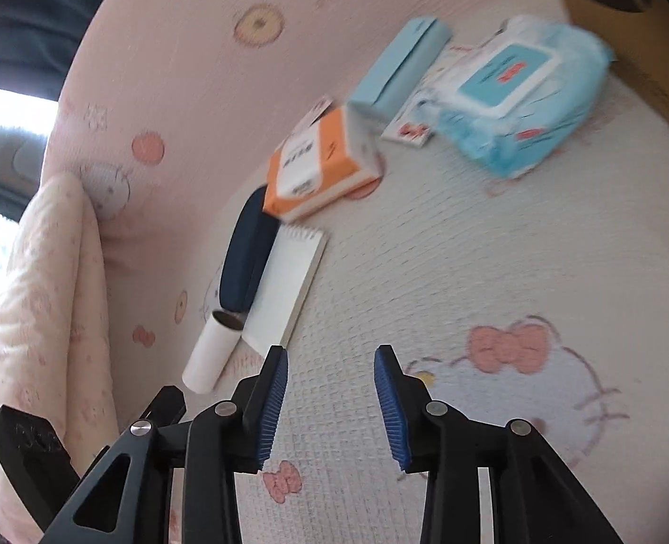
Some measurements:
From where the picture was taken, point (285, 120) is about 37.6 centimetres away.
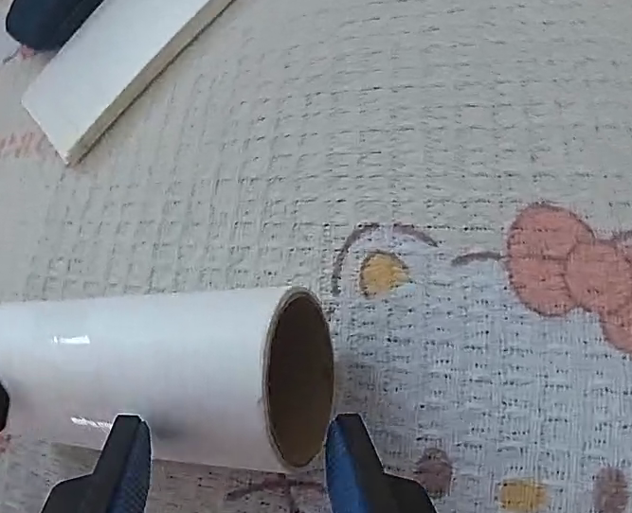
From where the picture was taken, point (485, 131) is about 15.7 centimetres away.
